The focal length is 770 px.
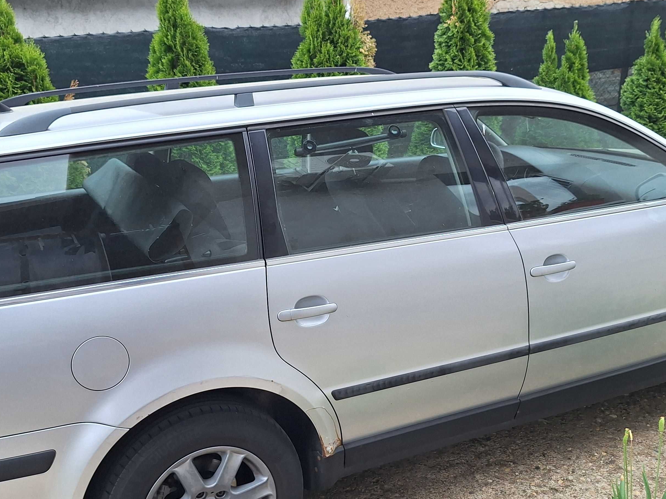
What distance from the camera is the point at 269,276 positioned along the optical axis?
8.55ft

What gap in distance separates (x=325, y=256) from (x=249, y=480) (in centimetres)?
84

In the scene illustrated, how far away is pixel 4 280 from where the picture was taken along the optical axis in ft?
7.67

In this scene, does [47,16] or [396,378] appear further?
[47,16]

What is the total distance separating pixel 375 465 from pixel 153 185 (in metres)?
1.33

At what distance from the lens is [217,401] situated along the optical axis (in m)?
2.59

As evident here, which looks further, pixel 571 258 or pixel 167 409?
pixel 571 258

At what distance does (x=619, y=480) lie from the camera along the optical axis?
3.25m

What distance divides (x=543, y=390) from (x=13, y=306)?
81.4 inches

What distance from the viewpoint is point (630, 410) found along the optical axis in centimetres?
385

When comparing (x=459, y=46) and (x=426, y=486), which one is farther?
(x=459, y=46)

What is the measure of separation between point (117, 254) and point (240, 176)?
502 millimetres

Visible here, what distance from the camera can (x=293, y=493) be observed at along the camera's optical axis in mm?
2754

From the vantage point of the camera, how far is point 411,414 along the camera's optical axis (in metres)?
2.92

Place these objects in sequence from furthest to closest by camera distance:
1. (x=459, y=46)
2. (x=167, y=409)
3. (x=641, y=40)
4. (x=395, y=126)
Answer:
(x=641, y=40), (x=459, y=46), (x=395, y=126), (x=167, y=409)

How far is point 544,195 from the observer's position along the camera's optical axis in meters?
3.18

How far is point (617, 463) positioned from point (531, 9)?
7.72m

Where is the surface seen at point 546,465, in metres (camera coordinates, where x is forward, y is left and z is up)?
(3.42, -0.95, -0.95)

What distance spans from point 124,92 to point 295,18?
2840 millimetres

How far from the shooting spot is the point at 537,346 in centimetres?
307

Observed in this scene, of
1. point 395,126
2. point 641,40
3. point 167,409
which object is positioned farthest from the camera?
point 641,40

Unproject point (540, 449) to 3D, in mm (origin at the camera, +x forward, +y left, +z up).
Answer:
(3561, -956, -921)

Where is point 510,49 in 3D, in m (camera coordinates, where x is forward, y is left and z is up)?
(8.38, -1.93, 2.19)
